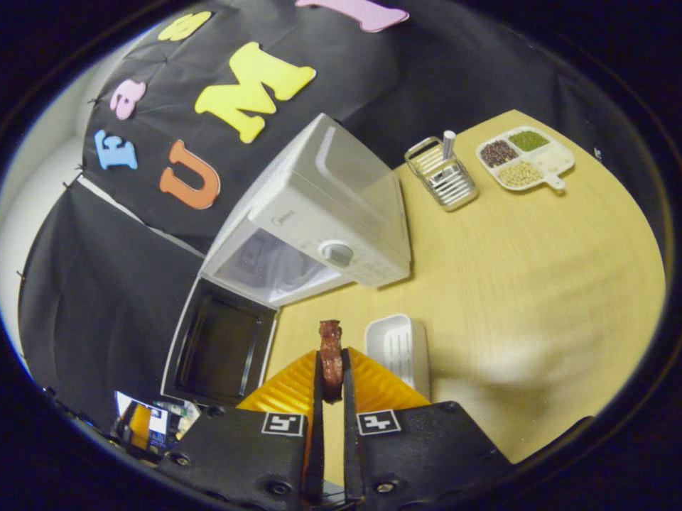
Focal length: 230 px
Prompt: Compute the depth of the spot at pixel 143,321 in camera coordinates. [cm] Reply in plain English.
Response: Relative to the camera, the spot at pixel 143,321 sits at a depth of 86.1 cm.

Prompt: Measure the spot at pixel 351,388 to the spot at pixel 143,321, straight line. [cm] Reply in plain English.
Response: Going straight from the spot at pixel 351,388 to the spot at pixel 143,321 covers 138.7 cm.

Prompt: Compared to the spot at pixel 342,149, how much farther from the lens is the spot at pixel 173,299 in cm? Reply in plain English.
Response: Along the depth axis, the spot at pixel 173,299 lies beyond the spot at pixel 342,149 by 55.5 cm.

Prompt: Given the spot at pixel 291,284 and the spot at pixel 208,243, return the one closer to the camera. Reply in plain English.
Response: Comparing the spot at pixel 291,284 and the spot at pixel 208,243, the smaller distance from the camera belongs to the spot at pixel 291,284.

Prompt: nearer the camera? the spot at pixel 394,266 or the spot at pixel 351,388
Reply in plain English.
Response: The nearer to the camera, of the spot at pixel 394,266 and the spot at pixel 351,388, is the spot at pixel 351,388.

